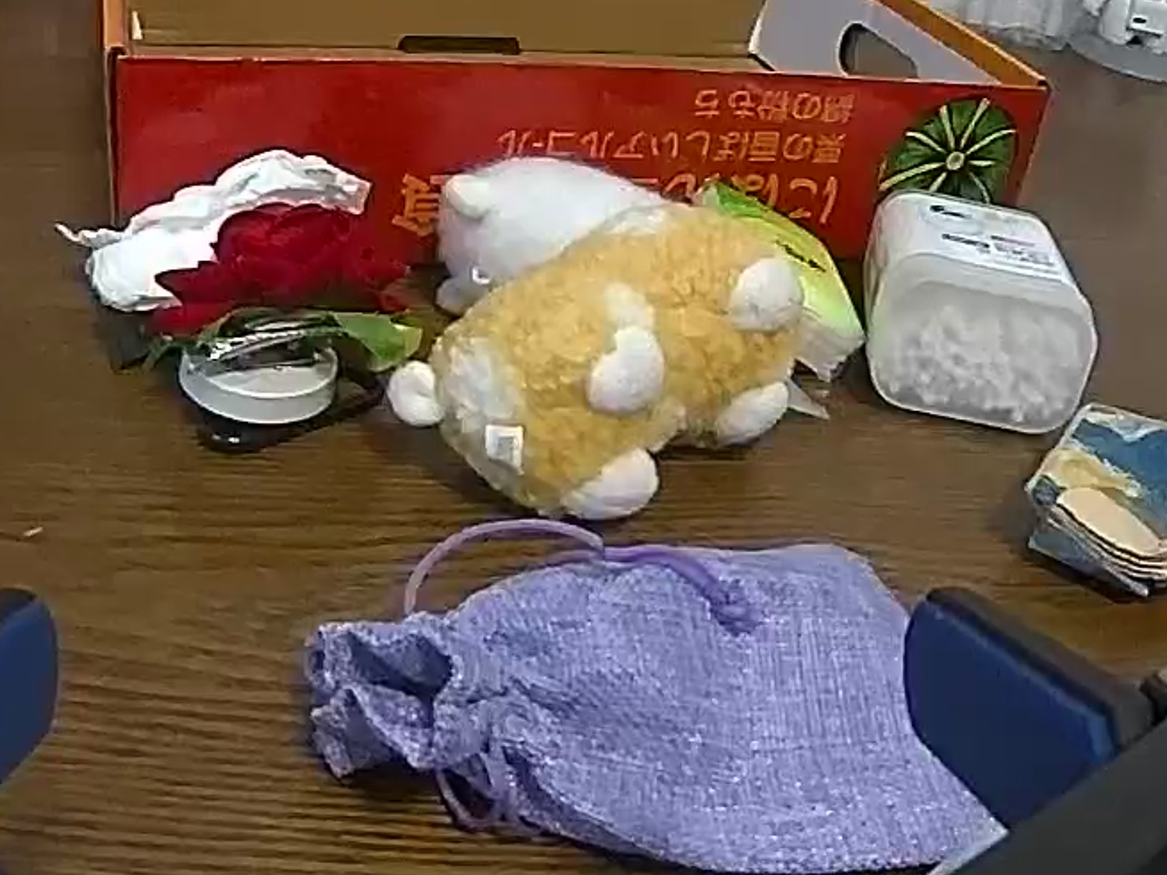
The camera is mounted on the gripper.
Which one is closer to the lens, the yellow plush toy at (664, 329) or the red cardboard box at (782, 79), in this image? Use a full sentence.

Comparing the yellow plush toy at (664, 329) and the red cardboard box at (782, 79), the smaller distance from the camera belongs to the yellow plush toy.

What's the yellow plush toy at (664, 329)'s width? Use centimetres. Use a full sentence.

To grasp the yellow plush toy at (664, 329), the gripper must open about 5.3 centimetres.

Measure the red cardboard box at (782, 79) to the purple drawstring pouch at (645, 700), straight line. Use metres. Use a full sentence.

The purple drawstring pouch at (645, 700) lies at a distance from the red cardboard box at (782, 79) of about 0.249 metres.

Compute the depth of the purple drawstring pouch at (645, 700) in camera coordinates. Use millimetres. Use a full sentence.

The camera sees the purple drawstring pouch at (645, 700) at a depth of 244 millimetres.

